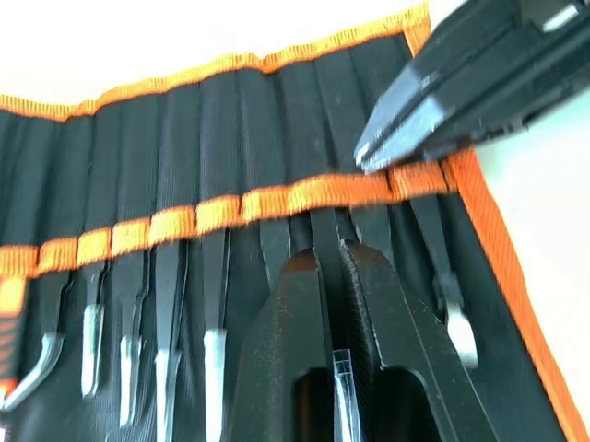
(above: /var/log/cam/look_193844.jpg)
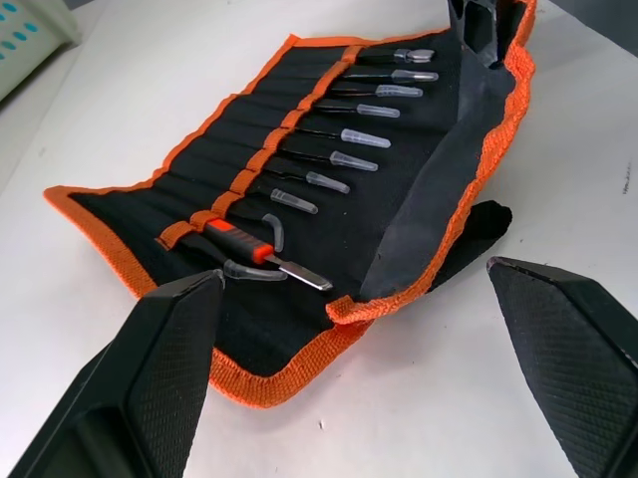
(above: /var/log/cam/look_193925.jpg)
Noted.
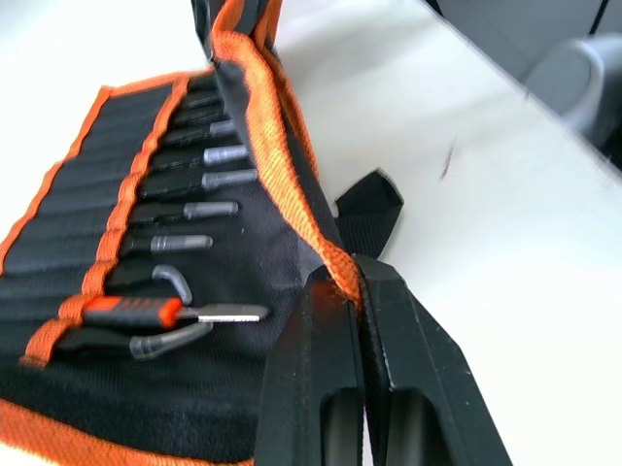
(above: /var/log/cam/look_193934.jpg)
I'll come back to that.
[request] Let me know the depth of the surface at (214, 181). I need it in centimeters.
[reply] 17.0 cm
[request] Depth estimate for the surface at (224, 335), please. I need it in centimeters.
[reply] 12.9 cm
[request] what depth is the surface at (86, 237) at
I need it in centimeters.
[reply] 17.4 cm
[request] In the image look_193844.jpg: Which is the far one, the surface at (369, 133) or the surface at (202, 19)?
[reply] the surface at (202, 19)
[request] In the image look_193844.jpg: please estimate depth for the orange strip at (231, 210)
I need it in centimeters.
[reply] 11.5 cm
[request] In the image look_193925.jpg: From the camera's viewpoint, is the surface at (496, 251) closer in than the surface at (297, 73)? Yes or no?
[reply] yes
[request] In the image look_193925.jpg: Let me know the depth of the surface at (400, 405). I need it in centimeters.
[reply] 12.1 cm
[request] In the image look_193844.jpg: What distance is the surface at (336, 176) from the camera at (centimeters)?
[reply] 10.9 cm
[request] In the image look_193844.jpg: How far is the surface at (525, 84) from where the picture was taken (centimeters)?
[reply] 8.2 cm
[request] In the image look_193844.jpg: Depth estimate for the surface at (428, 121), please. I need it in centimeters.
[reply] 9.1 cm
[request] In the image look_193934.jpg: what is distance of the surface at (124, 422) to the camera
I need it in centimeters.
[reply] 11.0 cm
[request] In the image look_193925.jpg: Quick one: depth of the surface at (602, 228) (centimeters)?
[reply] 12.9 cm
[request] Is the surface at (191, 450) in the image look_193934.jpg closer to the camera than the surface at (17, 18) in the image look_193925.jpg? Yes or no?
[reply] yes
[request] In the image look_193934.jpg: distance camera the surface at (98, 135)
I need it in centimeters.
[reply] 21.3 cm
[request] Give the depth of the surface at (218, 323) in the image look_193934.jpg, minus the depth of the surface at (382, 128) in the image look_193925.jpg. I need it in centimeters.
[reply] -6.6 cm
